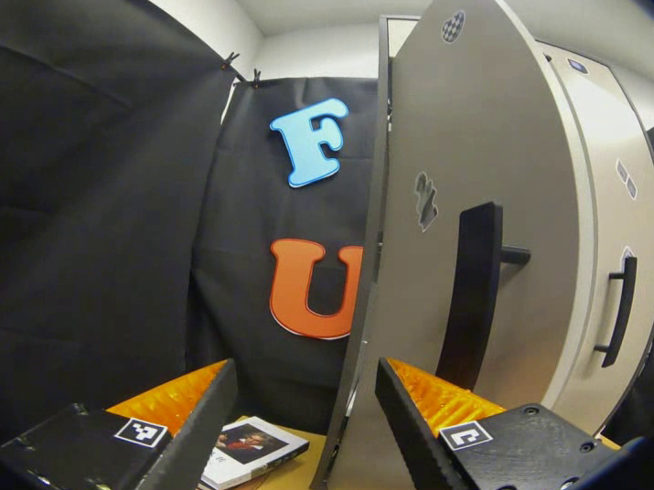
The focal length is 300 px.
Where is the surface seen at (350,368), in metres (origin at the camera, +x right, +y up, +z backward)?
(0.030, -0.170, -0.324)

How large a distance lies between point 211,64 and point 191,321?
96.8 centimetres

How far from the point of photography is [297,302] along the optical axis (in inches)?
31.05

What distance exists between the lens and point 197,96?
740 millimetres

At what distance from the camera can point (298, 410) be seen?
2.421ft

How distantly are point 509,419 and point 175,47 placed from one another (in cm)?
103.4

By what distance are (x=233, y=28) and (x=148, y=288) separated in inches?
67.24

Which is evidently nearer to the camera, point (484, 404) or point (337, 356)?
point (484, 404)

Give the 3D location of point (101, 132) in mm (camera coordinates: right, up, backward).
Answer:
(-512, 288, -468)

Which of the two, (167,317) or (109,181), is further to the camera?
(167,317)

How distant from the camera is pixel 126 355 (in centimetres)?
55.8

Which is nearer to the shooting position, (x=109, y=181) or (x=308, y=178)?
(x=109, y=181)

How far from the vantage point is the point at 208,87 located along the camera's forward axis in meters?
0.780

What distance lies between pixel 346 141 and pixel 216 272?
1.986 ft

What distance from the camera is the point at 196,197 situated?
0.799 m

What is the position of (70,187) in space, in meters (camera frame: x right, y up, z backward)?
(-0.539, 0.132, -0.427)

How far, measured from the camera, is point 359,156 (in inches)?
33.37

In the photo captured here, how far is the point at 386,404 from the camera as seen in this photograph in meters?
0.122

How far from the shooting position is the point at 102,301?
20.18 inches

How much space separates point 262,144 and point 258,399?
3.068 feet

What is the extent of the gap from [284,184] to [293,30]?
1575 mm

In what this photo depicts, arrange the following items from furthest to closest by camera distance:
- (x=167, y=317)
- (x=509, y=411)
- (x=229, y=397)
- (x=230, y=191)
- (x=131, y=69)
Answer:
(x=230, y=191) > (x=167, y=317) > (x=131, y=69) > (x=229, y=397) > (x=509, y=411)

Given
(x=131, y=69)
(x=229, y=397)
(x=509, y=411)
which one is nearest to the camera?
(x=509, y=411)
